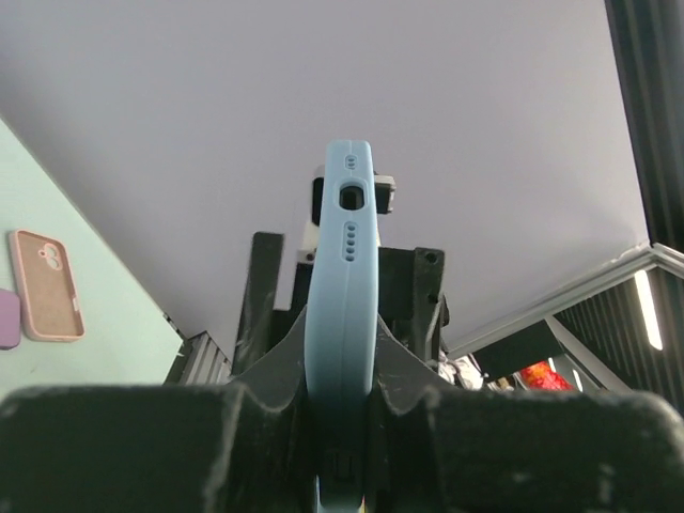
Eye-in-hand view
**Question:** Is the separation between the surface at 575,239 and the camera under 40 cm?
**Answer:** no

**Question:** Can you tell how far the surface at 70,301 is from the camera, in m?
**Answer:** 0.554 m

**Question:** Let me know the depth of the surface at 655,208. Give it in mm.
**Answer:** 2627 mm

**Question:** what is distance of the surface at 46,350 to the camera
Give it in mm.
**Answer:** 489 mm

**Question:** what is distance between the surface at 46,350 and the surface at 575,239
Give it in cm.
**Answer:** 93.7 cm

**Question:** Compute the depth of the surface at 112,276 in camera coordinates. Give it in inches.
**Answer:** 26.5 in

